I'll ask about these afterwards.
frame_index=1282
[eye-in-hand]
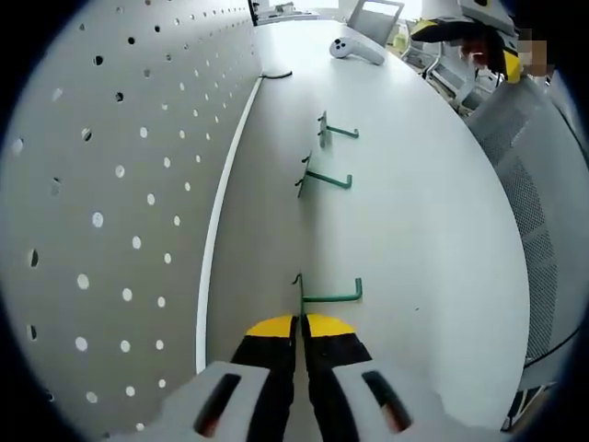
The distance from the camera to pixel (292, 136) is 19.5 centimeters.
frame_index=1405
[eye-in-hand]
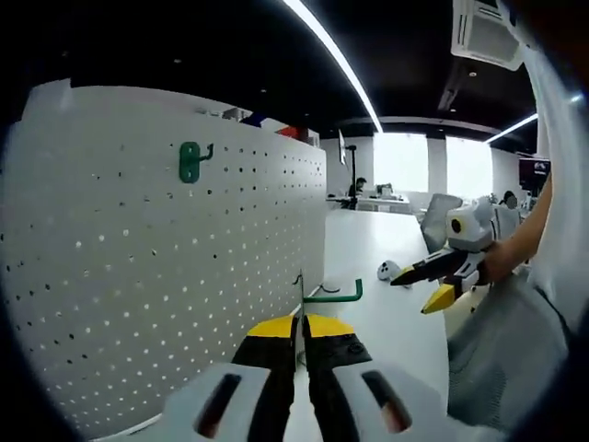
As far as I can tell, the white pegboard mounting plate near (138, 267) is 13.6 centimeters from the camera.
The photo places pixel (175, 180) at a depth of 16.5 centimeters.
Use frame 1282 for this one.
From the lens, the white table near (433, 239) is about 13.4 centimeters away.
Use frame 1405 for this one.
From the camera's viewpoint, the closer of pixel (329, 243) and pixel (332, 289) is pixel (332, 289).
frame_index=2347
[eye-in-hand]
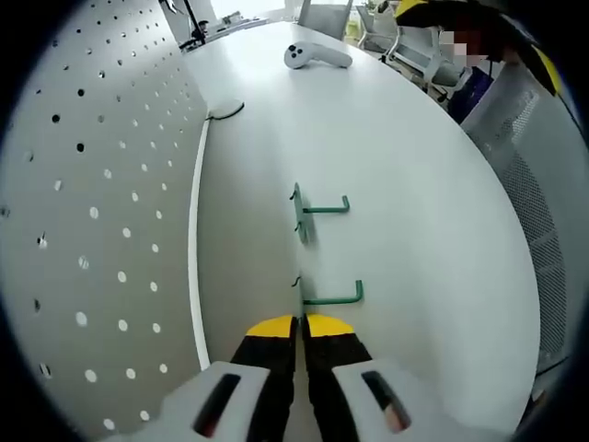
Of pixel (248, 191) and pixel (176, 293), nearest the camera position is pixel (176, 293).
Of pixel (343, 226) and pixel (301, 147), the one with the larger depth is pixel (301, 147).
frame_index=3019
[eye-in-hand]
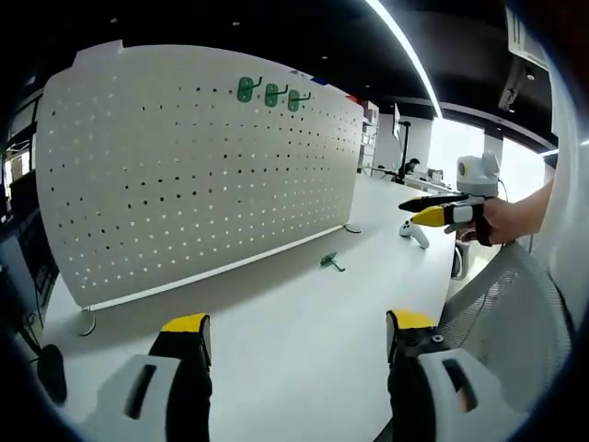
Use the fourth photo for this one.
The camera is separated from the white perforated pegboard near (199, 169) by 25.1 centimeters.
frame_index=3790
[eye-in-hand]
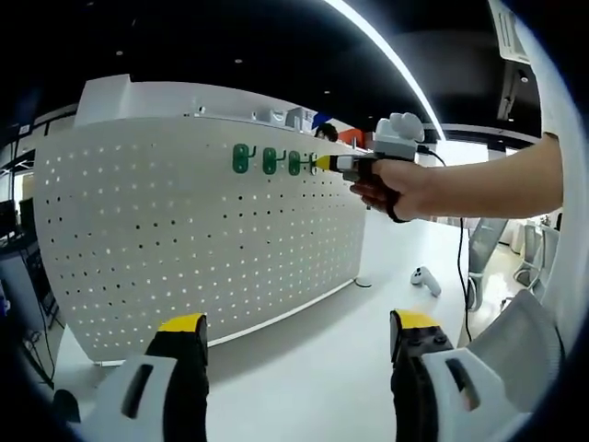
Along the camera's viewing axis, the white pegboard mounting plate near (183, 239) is 23.5 centimeters out.
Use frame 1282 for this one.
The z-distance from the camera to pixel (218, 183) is 16.3 centimeters.
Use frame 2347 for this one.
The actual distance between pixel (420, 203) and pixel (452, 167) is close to 7.7 centimeters.
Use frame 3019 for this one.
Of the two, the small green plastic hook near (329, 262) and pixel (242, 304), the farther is the small green plastic hook near (329, 262).
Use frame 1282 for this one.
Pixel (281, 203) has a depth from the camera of 16.0 centimeters.
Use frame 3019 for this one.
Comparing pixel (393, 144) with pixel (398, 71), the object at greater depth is pixel (393, 144).
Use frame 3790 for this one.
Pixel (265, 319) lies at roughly 36.1 centimeters from the camera.
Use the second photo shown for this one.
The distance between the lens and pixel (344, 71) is 195.3 centimeters.
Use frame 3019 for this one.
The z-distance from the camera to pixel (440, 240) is 55.8 centimeters.
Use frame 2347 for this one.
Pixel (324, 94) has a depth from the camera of 22.8 centimeters.
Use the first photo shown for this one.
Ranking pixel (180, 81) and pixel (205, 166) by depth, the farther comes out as pixel (205, 166).
